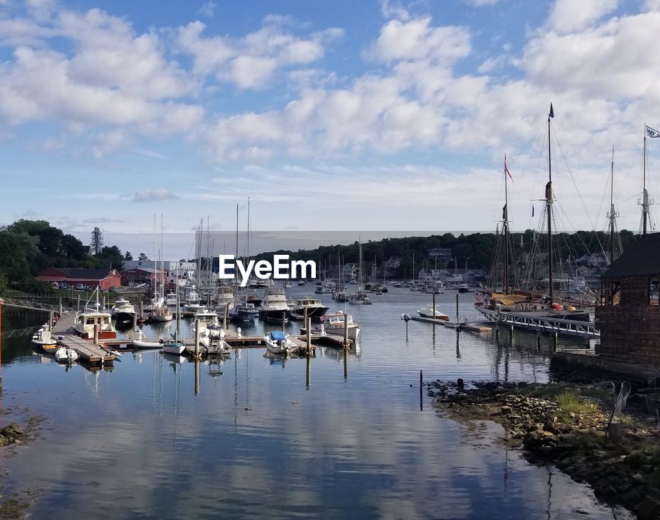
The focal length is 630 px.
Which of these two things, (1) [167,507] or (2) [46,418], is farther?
(2) [46,418]

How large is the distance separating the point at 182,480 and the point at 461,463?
1055 centimetres

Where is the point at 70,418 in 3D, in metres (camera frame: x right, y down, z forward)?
(-13.07, 7.99, 31.24)

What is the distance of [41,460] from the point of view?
23577 mm

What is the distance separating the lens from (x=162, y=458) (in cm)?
2438

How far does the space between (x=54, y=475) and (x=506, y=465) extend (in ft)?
54.5

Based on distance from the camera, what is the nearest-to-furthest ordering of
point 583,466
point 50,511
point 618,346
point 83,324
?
point 50,511, point 583,466, point 618,346, point 83,324

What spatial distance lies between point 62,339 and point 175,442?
38198 millimetres

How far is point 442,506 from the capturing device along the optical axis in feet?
65.1

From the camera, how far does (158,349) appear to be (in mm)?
59079

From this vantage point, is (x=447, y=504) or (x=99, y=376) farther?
(x=99, y=376)

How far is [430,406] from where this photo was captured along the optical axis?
1378 inches

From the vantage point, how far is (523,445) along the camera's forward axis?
2646cm

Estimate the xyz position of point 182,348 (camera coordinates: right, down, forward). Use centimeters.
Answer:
(-1283, 768, 5399)

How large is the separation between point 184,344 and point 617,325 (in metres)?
34.9

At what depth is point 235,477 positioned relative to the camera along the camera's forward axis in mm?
22296

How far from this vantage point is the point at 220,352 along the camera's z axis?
5507 cm

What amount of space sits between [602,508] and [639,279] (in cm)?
2528

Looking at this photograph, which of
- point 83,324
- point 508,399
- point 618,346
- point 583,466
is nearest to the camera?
point 583,466

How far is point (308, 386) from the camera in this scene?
41.7m

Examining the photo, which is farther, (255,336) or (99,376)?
(255,336)

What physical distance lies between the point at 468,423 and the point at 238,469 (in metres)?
12.8

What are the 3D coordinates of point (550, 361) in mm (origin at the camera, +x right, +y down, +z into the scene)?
(18980, 8758, 54200)
